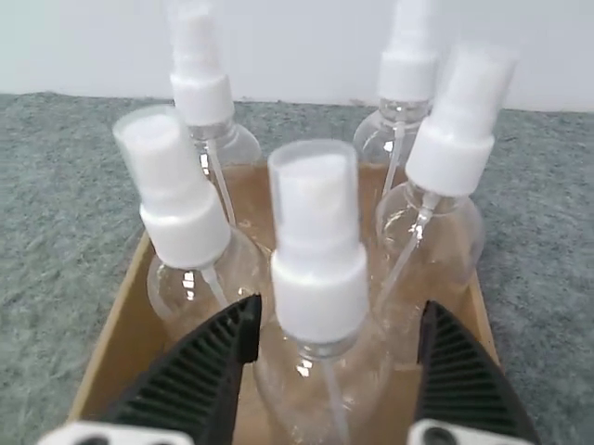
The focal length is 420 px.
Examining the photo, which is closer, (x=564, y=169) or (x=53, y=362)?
(x=53, y=362)

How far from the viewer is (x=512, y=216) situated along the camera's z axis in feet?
0.88

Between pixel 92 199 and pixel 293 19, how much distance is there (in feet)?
0.66

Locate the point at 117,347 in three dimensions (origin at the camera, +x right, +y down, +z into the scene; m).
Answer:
(-0.077, 0.050, 0.172)

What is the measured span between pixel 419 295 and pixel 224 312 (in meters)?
0.09

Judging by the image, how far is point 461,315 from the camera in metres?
0.18

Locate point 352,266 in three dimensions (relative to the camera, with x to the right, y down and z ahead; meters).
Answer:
(0.011, 0.010, 0.100)

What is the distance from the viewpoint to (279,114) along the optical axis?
36.1cm

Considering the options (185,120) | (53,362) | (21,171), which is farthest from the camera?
(21,171)

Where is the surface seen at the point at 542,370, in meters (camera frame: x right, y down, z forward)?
(0.113, 0.071, 0.202)

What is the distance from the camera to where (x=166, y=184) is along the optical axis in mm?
107

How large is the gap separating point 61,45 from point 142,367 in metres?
0.32

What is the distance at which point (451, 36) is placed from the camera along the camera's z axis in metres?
0.32

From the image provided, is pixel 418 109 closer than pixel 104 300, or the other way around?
pixel 418 109

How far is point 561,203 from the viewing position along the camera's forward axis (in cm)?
27.4

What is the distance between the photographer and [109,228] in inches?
11.01

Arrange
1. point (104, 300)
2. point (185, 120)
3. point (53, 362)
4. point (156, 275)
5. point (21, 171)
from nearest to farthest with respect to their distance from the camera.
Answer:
point (156, 275) → point (185, 120) → point (53, 362) → point (104, 300) → point (21, 171)

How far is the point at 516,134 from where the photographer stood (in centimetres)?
32.5

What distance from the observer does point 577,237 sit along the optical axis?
0.835ft

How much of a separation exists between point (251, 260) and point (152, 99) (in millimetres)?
304

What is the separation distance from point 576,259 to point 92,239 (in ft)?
0.98

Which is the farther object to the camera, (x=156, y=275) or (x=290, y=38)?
(x=290, y=38)

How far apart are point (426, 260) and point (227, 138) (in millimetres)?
92
